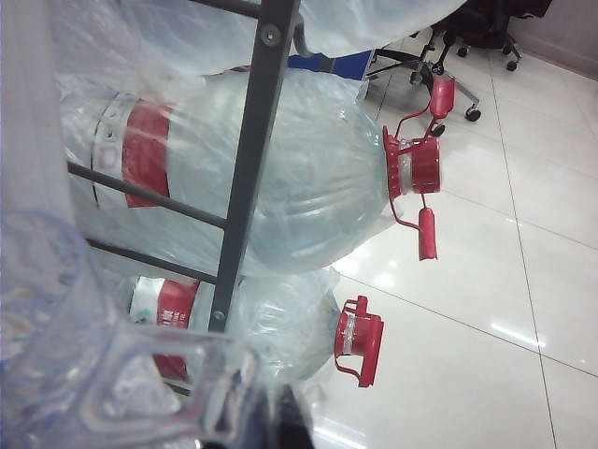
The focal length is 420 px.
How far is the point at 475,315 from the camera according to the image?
1.140 metres

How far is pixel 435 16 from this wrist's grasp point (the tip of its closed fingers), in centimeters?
33.3

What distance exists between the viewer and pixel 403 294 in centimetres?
113.5

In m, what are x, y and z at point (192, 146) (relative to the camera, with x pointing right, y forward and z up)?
(-0.117, 0.437, 0.082)

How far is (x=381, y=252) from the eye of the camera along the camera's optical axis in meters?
1.234

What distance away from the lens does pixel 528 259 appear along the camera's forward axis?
54.56 inches

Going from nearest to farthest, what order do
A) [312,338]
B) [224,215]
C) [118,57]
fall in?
[118,57], [224,215], [312,338]

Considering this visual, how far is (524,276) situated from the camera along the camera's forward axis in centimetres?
131.5

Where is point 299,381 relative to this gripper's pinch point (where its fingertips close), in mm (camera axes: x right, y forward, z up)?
(-3, 569, -205)

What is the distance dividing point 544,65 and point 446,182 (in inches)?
90.90

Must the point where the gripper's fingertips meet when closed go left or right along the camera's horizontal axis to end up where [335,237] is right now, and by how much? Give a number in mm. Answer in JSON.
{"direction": "right", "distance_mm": 41}

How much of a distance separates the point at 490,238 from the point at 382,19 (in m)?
1.243

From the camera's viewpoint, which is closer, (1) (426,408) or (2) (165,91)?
(2) (165,91)

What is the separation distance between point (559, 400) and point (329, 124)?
0.961 meters

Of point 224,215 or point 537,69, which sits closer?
point 224,215

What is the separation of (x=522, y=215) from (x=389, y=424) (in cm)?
105.0

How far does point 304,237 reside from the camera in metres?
0.445

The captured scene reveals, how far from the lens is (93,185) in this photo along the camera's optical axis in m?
0.472

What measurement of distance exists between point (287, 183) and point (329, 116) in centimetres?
8.6

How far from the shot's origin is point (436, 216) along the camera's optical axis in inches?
56.42

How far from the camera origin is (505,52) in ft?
10.083

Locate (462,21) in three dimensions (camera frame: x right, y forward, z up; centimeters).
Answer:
(61.5, 169.1, 81.1)

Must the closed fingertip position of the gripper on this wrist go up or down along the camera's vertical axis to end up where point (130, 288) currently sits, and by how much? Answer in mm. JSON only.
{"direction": "down", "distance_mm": 60}

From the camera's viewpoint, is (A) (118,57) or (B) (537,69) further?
(B) (537,69)

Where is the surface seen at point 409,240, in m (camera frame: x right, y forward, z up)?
(0.316, 1.306, -0.047)

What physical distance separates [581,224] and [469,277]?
70.9 centimetres

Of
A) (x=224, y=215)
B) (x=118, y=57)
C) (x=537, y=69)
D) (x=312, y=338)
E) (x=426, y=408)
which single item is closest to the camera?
(x=118, y=57)
